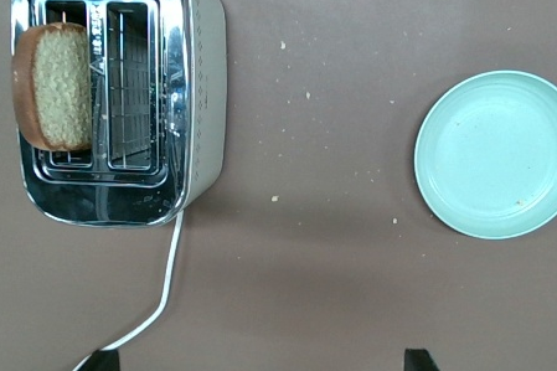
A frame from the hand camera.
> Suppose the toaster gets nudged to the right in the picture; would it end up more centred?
Yes.
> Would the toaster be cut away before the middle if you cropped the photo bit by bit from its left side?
Yes.
